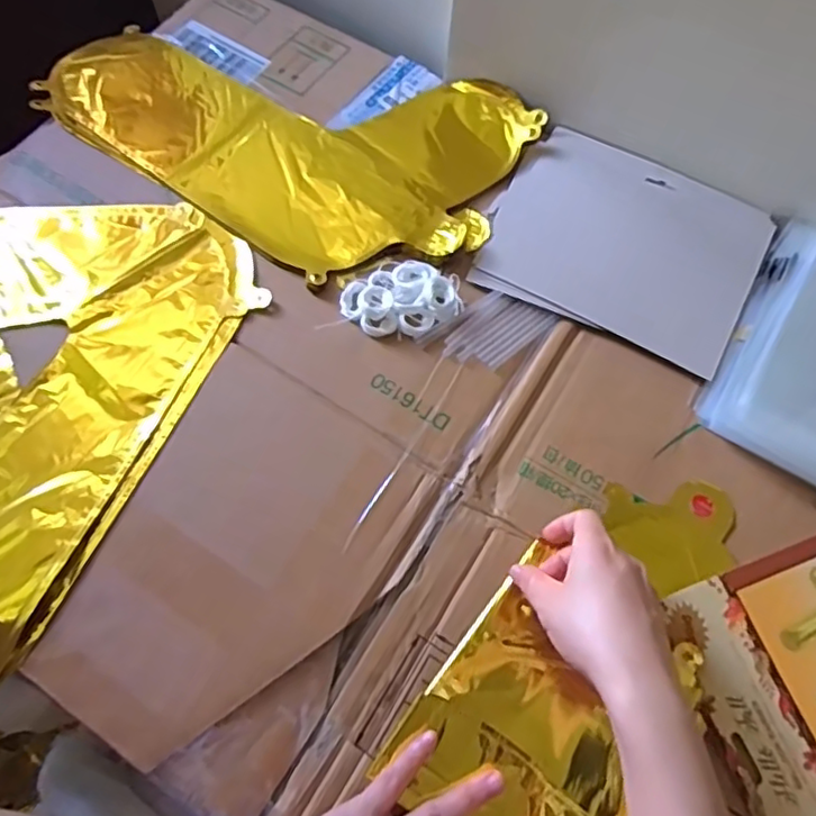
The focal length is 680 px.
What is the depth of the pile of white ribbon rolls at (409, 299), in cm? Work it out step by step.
Endpoints: (339, 313), (460, 297)
True size: about 9.2 cm
Apparent size = sqrt((460 - 339)^2 + (313 - 297)^2) = 122 px
Depth = focal length * true size / apparent size = 680 * 9.2 / 122 = 51.3 cm
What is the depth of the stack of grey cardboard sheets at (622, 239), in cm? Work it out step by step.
Endpoints: (494, 200), (744, 305)
True size: about 21.7 cm
Apparent size = sqrt((744 - 494)^2 + (305 - 200)^2) = 271 px
Depth = focal length * true size / apparent size = 680 * 21.7 / 271 = 54.5 cm
